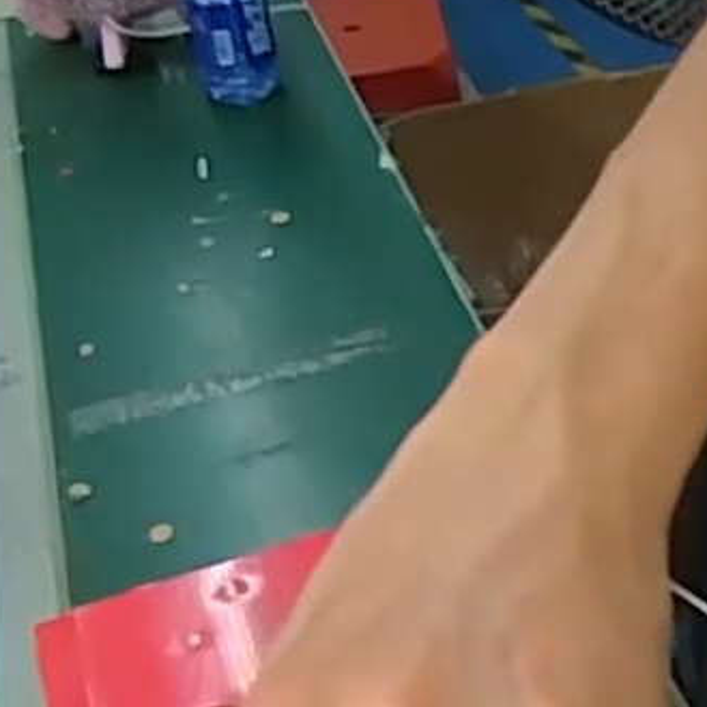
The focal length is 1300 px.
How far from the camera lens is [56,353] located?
963 mm

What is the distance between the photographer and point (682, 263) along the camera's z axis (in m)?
0.267

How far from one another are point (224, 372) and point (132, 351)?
0.275ft

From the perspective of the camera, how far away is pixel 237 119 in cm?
120.2

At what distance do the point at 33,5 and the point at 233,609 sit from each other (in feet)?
2.668

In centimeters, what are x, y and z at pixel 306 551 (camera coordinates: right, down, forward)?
(-2.6, 11.0, 73.9)

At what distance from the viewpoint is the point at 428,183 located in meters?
1.509

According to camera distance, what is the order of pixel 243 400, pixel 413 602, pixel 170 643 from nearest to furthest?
pixel 413 602
pixel 170 643
pixel 243 400

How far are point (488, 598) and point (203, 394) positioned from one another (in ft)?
2.300

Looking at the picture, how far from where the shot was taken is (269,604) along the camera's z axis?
0.708m

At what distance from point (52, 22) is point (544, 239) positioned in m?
0.619

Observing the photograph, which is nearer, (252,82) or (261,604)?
(261,604)

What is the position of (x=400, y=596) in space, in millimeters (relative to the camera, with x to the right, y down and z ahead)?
(8, 39, 211)

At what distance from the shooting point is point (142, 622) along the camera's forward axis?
2.296 feet

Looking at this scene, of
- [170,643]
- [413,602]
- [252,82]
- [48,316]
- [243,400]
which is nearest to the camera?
[413,602]

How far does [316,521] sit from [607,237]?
0.555 meters

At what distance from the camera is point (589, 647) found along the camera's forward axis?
0.200 m

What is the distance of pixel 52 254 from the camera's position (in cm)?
104.5

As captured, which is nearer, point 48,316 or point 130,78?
point 48,316

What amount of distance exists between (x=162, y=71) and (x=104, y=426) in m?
0.518

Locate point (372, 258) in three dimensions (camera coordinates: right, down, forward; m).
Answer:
(0.015, -0.073, 0.998)

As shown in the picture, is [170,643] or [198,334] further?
[198,334]

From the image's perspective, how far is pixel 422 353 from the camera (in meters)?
0.911
